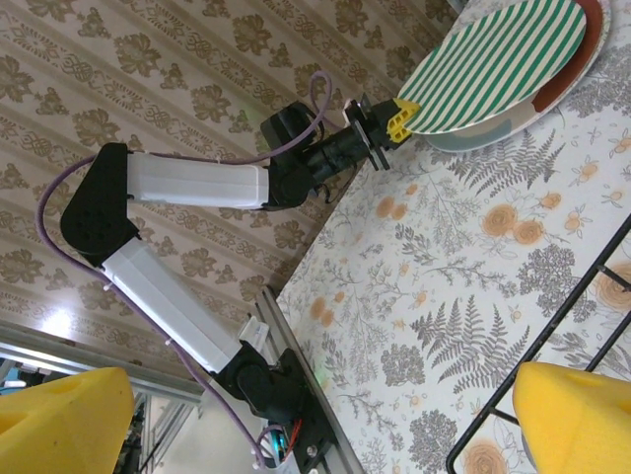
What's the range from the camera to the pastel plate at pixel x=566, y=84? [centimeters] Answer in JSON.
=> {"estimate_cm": 42.9}
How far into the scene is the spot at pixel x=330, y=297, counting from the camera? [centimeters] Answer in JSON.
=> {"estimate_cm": 63.9}
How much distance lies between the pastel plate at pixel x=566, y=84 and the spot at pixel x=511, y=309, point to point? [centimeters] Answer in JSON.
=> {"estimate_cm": 26.3}
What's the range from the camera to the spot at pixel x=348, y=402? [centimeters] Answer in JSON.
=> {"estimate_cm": 49.9}
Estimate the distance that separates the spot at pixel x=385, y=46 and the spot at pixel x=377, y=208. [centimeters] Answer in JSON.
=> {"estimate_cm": 35.5}
